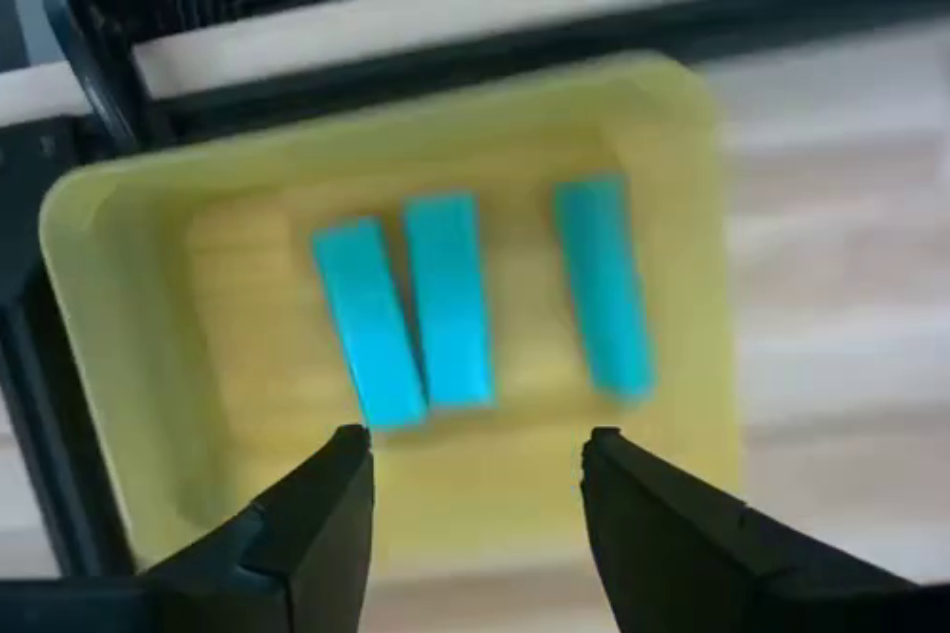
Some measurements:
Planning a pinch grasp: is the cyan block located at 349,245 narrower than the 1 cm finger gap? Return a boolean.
False
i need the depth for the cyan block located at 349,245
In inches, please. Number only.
8.6
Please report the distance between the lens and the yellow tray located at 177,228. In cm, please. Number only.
23.1
